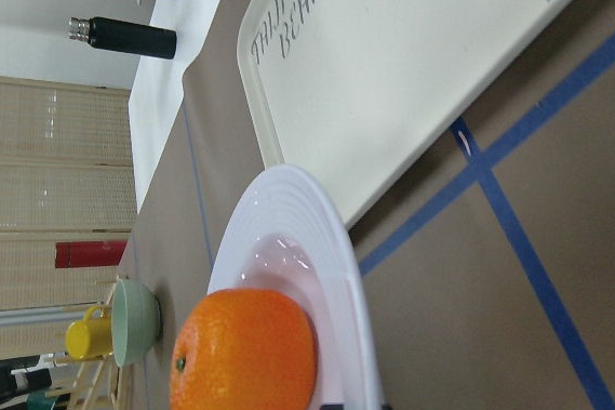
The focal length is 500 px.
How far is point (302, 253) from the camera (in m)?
0.208
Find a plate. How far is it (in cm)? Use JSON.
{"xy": [285, 243], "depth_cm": 22.2}
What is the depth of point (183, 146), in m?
0.720
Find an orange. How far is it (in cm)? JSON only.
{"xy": [244, 347], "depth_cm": 18.1}
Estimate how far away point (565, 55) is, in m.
0.219
